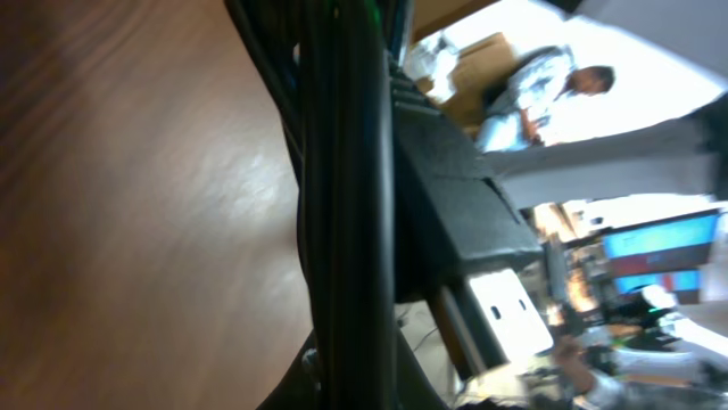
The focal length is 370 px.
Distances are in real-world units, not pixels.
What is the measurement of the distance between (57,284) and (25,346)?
3.7cm

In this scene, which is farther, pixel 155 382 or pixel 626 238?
pixel 626 238

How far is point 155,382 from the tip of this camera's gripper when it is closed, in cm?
24.0

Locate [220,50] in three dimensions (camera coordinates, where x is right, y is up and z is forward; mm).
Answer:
(-146, 156, 368)

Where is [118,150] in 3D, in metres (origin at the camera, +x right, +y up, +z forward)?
(-0.184, 0.041, 0.273)

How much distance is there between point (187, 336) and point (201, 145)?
0.533ft

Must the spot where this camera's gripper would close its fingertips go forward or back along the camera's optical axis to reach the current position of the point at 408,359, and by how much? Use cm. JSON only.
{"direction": "back", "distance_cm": 2.5}

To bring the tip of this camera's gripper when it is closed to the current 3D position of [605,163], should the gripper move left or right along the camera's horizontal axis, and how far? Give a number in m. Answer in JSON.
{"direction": "right", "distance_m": 0.242}

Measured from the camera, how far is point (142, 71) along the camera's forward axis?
0.985ft

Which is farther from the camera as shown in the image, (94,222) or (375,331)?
(94,222)

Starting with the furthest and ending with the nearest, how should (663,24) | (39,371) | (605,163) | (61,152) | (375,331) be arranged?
(605,163) > (663,24) > (61,152) > (39,371) > (375,331)

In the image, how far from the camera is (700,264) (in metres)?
1.798

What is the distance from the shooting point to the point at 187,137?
0.320 metres

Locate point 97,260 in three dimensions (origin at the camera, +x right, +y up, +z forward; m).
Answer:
(-0.182, -0.037, 0.248)

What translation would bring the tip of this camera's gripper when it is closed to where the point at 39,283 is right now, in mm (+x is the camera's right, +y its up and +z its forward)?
(-197, -13, 126)

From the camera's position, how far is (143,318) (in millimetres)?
263

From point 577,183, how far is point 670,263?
2004 millimetres

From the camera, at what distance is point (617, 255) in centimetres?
192.9

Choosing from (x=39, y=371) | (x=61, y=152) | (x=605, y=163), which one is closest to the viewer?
(x=39, y=371)

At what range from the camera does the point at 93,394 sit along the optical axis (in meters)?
0.231

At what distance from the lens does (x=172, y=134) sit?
309 millimetres

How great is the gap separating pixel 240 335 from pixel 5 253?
6.74 inches

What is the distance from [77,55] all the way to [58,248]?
0.140 m

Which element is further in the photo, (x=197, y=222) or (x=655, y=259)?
(x=655, y=259)

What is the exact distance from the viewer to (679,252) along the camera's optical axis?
5.975 feet

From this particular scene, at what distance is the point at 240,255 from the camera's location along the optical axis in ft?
1.110

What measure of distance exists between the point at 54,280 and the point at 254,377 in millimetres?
171
